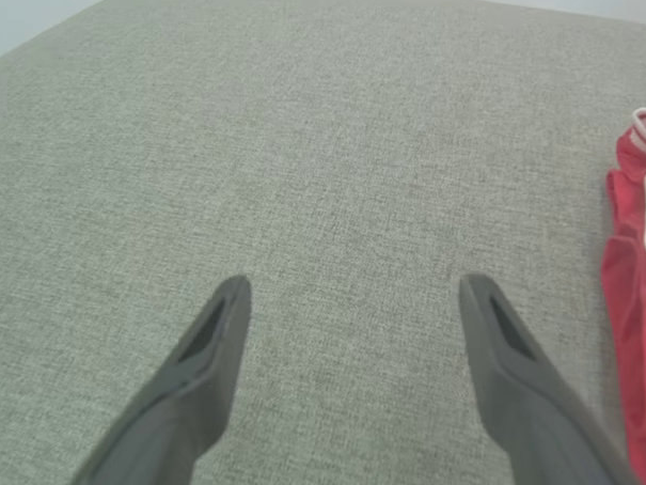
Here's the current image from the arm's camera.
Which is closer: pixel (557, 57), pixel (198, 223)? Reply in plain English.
Weighing pixel (557, 57) against pixel (198, 223) for camera distance, the nearer is pixel (198, 223).

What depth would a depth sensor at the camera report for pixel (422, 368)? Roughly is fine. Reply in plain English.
Relative to the camera, pixel (422, 368) sits at a depth of 160 mm.

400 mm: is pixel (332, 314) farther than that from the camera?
no

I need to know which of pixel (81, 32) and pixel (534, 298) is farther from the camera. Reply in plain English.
Between pixel (534, 298) and pixel (81, 32), the one that lies farther from the camera is pixel (81, 32).

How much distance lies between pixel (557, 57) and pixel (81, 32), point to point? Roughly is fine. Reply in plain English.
The estimated distance from pixel (81, 32) to pixel (557, 57) is 311 mm.

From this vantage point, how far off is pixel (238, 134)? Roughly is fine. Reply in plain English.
Pixel (238, 134) has a depth from the camera of 246 mm.

